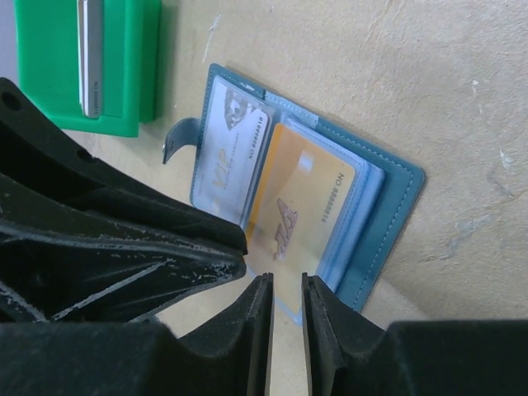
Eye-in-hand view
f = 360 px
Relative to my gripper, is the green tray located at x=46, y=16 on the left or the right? left
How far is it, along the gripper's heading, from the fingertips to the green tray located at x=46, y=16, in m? ~0.266 m
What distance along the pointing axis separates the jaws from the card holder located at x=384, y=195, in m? ~0.023 m
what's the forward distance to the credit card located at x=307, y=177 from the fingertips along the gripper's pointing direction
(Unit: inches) ~1.8 in
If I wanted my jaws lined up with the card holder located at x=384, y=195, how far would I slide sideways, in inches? 1.6 in to the right
